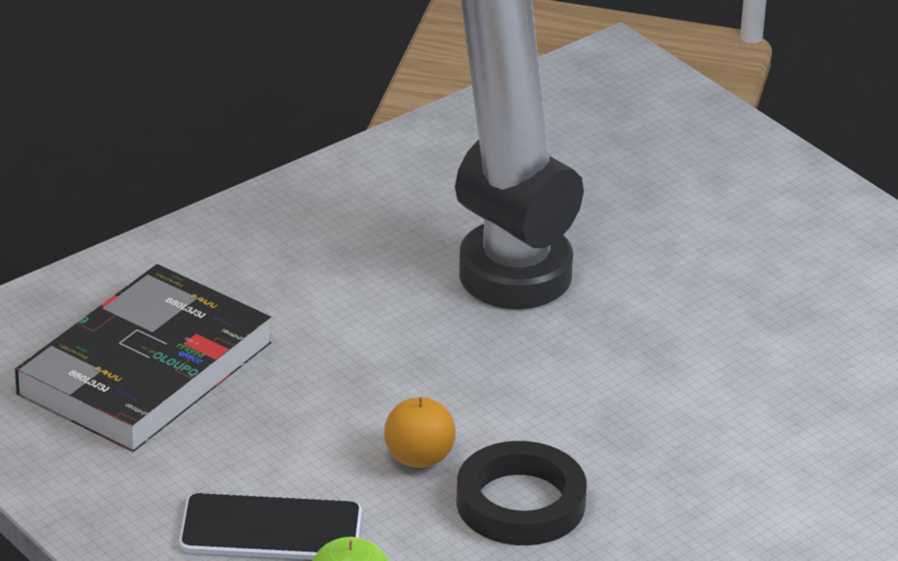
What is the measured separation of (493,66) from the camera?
2910 millimetres

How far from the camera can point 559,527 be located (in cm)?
280.4

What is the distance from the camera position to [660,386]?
298.6cm

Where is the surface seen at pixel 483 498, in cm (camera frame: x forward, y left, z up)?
(281.6, -3.0, -18.7)

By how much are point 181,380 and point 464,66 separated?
3.943 ft

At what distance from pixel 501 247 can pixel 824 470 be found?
38.2 cm

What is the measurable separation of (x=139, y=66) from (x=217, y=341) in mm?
1949

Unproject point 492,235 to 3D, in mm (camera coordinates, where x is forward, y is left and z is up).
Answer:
(3060, -40, 42)

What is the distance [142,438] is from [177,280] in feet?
0.671

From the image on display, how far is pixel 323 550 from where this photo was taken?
270.4cm

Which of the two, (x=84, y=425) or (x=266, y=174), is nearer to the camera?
(x=84, y=425)

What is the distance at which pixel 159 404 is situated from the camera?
2898mm

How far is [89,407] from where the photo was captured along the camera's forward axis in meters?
2.900

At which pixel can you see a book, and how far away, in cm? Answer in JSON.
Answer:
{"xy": [143, 357], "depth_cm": 295.1}

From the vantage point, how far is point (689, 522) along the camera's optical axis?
2.834 metres

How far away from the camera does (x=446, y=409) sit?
2874mm

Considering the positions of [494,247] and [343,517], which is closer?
[343,517]

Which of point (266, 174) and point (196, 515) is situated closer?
point (196, 515)
